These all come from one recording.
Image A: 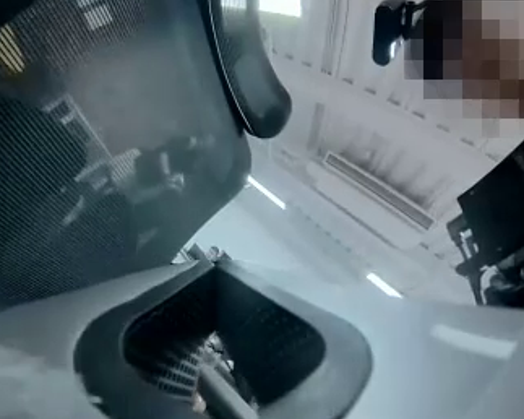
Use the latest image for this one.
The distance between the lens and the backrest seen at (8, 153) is 13.5 cm.
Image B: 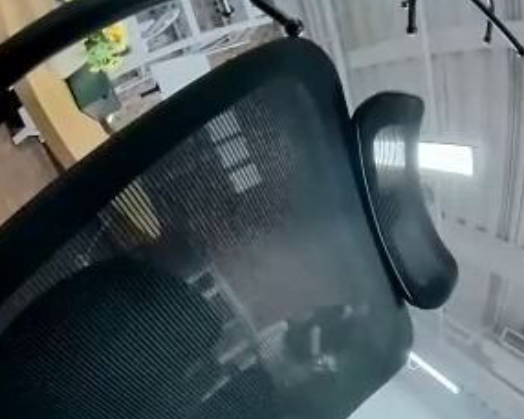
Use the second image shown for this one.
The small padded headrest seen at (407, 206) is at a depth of 39.5 cm.
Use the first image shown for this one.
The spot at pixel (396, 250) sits 302.2 cm from the camera.
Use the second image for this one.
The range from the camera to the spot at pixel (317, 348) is 31.0 cm.
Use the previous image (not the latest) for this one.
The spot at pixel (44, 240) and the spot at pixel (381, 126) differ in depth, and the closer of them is the spot at pixel (44, 240).
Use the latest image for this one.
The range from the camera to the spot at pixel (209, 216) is 26.5 cm.
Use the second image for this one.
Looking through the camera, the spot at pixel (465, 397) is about 241.4 cm away.
